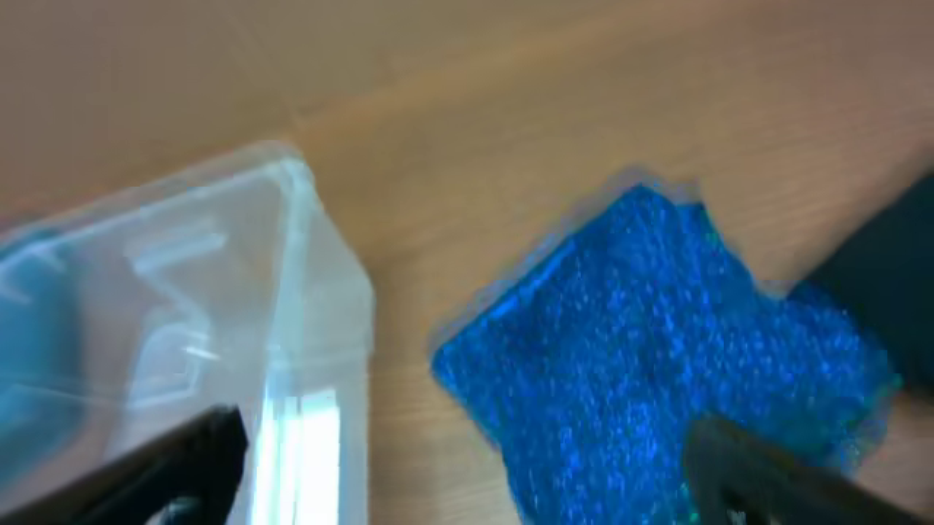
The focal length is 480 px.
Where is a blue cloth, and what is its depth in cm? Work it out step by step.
Position in the image: (631, 341)
Opposite edges: (514, 494), (773, 299)
Size in the image = √((773 − 514)² + (494 − 299)²) = 324 px
Real size ≈ 20.6 cm
Distance from the camera = focal length × real size ÷ size in the image = 480 × 20.6 ÷ 324 = 30.5 cm
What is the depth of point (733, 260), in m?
0.322
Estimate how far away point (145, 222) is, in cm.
36.8
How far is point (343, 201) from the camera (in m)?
0.482
